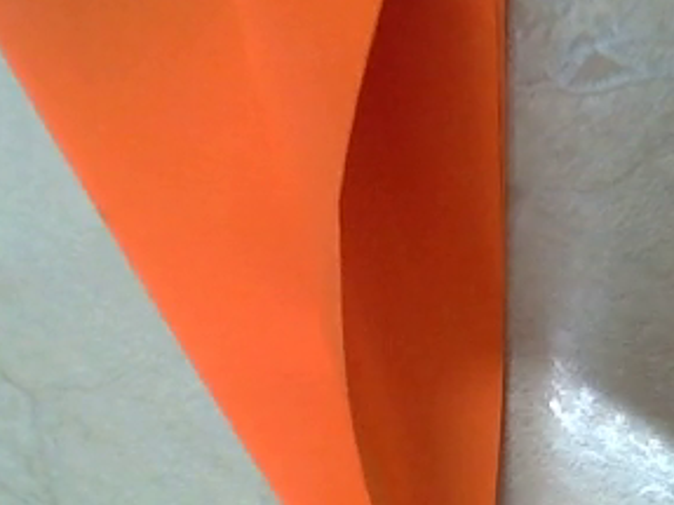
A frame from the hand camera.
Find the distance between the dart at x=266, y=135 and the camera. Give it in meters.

0.13 meters

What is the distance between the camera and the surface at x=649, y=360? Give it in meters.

0.11 meters

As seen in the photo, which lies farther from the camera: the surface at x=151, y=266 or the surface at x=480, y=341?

The surface at x=151, y=266

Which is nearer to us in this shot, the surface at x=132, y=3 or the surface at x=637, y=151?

The surface at x=637, y=151

